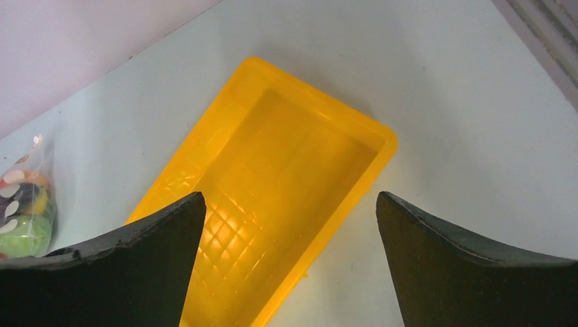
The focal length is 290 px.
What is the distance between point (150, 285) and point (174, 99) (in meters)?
0.51

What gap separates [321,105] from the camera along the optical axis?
0.36 metres

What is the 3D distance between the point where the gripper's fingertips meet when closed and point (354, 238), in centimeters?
22.7

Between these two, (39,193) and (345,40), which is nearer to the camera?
(345,40)

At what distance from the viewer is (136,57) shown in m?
0.63

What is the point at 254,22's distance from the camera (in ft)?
1.71

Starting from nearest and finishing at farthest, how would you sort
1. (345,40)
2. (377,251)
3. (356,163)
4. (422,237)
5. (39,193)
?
1. (422,237)
2. (377,251)
3. (356,163)
4. (345,40)
5. (39,193)

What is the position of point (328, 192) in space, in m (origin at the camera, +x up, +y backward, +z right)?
(-0.035, -0.375, 0.047)

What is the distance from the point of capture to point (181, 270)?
11.7 cm

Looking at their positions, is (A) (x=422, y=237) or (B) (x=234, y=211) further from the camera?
(B) (x=234, y=211)

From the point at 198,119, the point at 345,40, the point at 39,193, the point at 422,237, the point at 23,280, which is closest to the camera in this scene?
the point at 23,280

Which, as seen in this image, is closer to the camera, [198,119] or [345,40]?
[345,40]

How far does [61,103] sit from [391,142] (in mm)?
781

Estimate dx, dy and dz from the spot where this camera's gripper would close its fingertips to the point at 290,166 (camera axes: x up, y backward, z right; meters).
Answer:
(0.015, -0.256, 0.000)

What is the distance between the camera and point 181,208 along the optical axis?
0.388ft

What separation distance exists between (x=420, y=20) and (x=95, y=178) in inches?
24.65

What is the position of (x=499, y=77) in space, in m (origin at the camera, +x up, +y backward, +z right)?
(0.102, -0.337, 0.242)

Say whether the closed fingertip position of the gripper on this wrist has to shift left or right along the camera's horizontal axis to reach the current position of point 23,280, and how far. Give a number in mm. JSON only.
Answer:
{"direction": "left", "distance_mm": 45}

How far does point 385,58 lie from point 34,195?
658 millimetres

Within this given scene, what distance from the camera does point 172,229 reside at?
109 mm

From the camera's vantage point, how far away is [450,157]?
0.33m

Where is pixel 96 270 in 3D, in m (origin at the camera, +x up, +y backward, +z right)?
(-0.024, -0.067, -0.045)

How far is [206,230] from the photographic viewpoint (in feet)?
1.41

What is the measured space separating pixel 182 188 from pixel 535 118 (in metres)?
0.46

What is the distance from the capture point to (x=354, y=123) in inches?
13.02

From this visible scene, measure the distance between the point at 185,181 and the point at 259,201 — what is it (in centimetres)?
12.5

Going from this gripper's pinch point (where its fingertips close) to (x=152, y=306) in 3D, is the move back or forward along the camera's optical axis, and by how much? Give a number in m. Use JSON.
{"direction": "back", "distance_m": 0.056}
